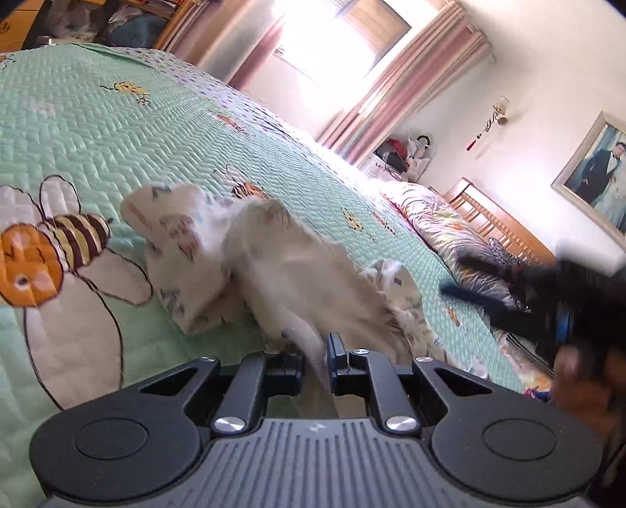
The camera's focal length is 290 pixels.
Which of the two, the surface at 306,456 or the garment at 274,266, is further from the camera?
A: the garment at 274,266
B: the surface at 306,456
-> A
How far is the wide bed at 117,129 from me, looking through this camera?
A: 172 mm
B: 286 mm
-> B
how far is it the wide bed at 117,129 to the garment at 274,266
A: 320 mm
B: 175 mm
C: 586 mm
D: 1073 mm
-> A
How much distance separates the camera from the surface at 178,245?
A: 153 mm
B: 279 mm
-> A
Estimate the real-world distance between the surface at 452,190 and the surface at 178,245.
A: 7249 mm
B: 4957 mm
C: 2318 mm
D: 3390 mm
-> C
